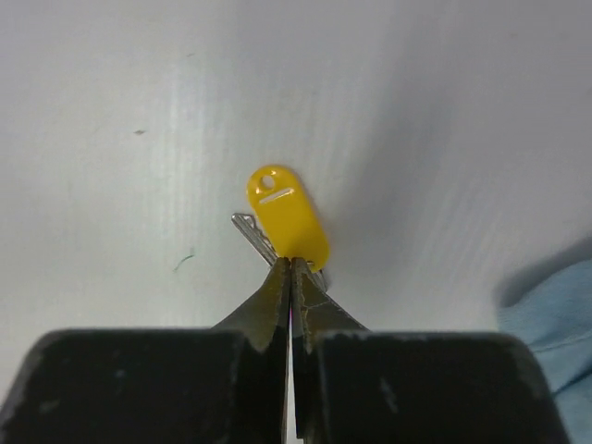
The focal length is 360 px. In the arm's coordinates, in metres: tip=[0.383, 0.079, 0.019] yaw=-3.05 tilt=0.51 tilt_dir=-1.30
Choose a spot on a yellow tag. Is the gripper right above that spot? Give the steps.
Yellow tag: pixel (287, 217)
Where the gripper would land: (293, 254)
Error right in the picture ≈ -0.002 m
Error up in the picture ≈ 0.019 m
Picture right, in the arm's axes = (cos(yaw), sin(yaw)) = (cos(-3.05), sin(-3.05)) = (-0.996, -0.091)
Picture up, in the arm's axes = (-sin(yaw), cos(yaw)) = (0.091, -0.996)
Move = error right × picture right + error up × picture up = -0.002 × (-0.996, -0.091) + 0.019 × (0.091, -0.996) = (0.004, -0.019) m
Goal = tip + move = (0.383, 0.079) + (0.004, -0.019) = (0.387, 0.060) m
Distance to move = √(0.004² + (-0.019)²) = 0.019 m
Lined up (within 0.02 m)? 0.019 < 0.02, so yes
